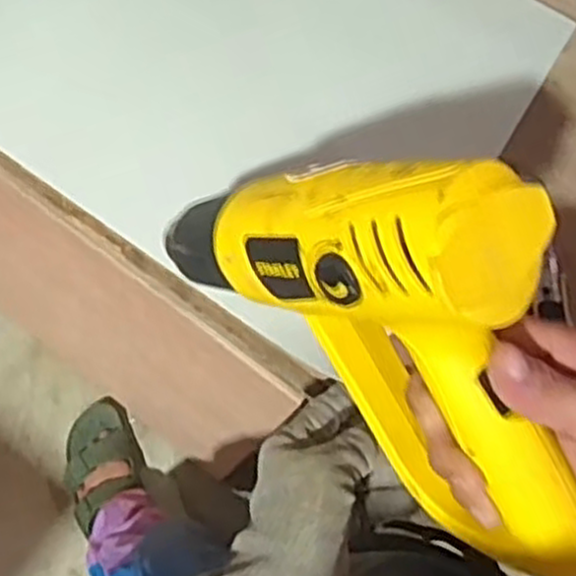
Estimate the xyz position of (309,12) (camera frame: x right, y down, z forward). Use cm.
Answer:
(2.1, -25.3, 66.9)

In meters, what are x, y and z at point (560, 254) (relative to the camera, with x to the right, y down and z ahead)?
(0.204, -0.030, 0.603)

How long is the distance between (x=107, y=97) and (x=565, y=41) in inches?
16.01

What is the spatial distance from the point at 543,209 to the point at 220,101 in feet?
1.380

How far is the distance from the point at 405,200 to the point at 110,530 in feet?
3.206

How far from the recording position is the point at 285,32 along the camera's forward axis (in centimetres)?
67.7

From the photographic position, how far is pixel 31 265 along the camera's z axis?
3.421 feet

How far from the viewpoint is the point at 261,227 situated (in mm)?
389

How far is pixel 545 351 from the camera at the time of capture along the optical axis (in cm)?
38.0

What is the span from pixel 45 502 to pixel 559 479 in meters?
1.147

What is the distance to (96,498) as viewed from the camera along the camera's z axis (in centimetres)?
124.7

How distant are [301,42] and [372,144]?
0.145 meters

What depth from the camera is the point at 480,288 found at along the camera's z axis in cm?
31.7

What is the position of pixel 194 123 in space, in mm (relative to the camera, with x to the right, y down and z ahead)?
(-90, -158, 707)

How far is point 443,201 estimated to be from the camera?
310mm

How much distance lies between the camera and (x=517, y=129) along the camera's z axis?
616 mm

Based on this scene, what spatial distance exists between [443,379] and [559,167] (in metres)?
0.318

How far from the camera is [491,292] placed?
32.0 cm
